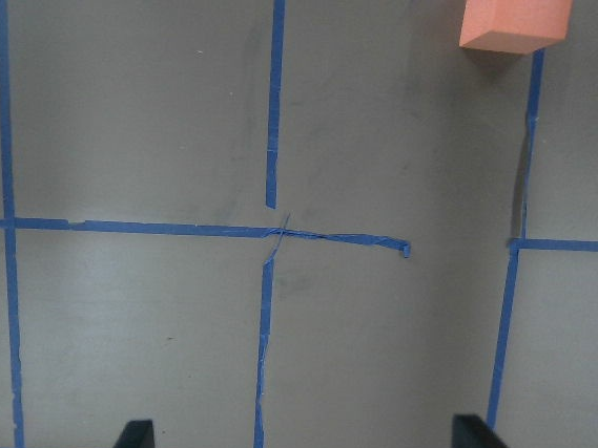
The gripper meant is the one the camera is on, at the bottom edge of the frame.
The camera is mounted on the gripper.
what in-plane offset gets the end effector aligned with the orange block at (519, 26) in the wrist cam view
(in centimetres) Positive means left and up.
[-18.5, 21.1]
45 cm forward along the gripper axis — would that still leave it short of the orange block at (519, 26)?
No.
